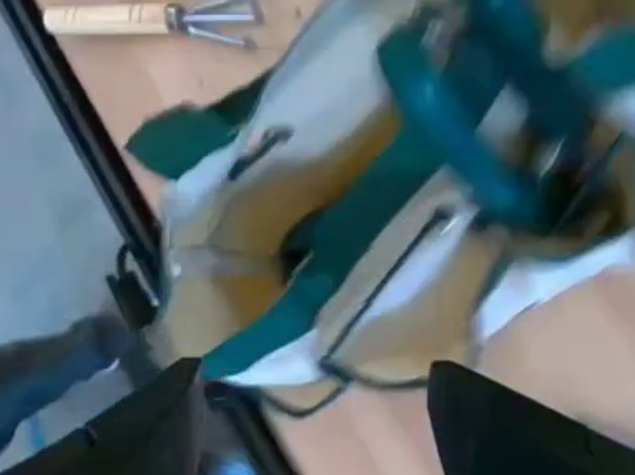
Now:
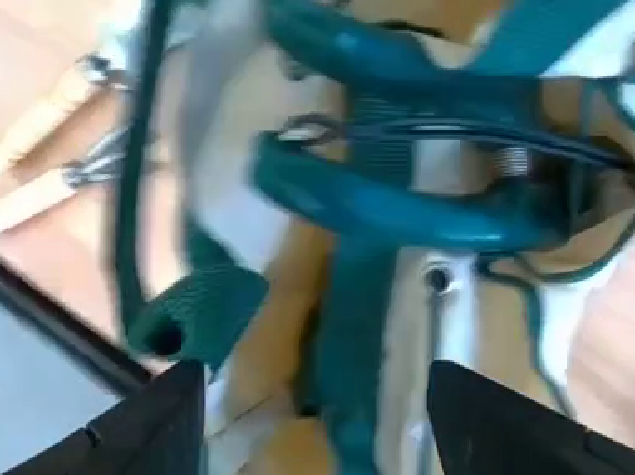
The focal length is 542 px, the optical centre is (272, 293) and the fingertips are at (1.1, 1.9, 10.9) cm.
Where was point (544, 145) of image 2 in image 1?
[578, 155]
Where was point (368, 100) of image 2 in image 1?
[479, 49]
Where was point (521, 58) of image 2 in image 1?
[602, 71]
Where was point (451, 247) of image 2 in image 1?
[476, 186]
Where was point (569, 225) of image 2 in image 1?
[556, 224]
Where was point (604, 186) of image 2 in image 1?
[592, 215]
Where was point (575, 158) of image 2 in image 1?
[587, 182]
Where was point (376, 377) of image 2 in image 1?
[357, 258]
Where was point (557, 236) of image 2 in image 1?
[545, 226]
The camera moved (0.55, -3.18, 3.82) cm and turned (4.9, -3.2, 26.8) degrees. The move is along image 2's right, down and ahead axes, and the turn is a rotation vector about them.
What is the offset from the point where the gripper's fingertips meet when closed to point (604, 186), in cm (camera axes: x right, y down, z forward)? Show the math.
Same point in image 1: (592, 215)
Lens distortion: small
Without the rotation = (592, 215) rotated by (-4.9, 3.2, -26.8) degrees = (565, 114)
Shift in y = 114 − 186 = -72 px
Pixels from centre = 114 − 293 = -179 px
Depth = (focal length × move down − pixels from centre × move ahead) ÷ shift = (542 × (-3.18) − (-179) × 3.82) ÷ (-72) = (-1723.56 − (-683.78)) ÷ (-72) = -1039.78 ÷ (-72) = 14.4 cm
Right of the camera = (x − centre x) × depth ÷ focal length = (604 − 272) × 14.4 ÷ 542 = 8.8 cm
Down from the camera = (y − centre y) × depth ÷ focal length = (186 − 293) × 14.4 ÷ 542 = -2.8 cm
Offset = (right, down, depth) − fingertips = (8.8, -2.8, 14.4) − (1.1, 1.9, 10.9) = (7.7, -4.7, 3.5) cm
Between the fingers? no
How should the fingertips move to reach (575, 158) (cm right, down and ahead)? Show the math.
Same point in image 1: (587, 182)
Lens distortion: small
Without the rotation = (587, 182) rotated by (-4.9, 3.2, -26.8) degrees = (544, 88)
Shift in y = 88 − 158 = -70 px
Pixels from centre = 88 − 293 = -205 px
Depth = (focal length × move down − pixels from centre × move ahead) ÷ shift = (542 × (-3.18) − (-205) × 3.82) ÷ (-70) = (-1723.56 − (-783.1)) ÷ (-70) = -940.46 ÷ (-70) = 13.4 cm
Right of the camera = (x − centre x) × depth ÷ focal length = (575 − 272) × 13.4 ÷ 542 = 7.5 cm
Down from the camera = (y − centre y) × depth ÷ focal length = (158 − 293) × 13.4 ÷ 542 = -3.3 cm
Offset = (right, down, depth) − fingertips = (7.5, -3.3, 13.4) − (1.1, 1.9, 10.9) = (6.4, -5.2, 2.5) cm
Between the fingers? no
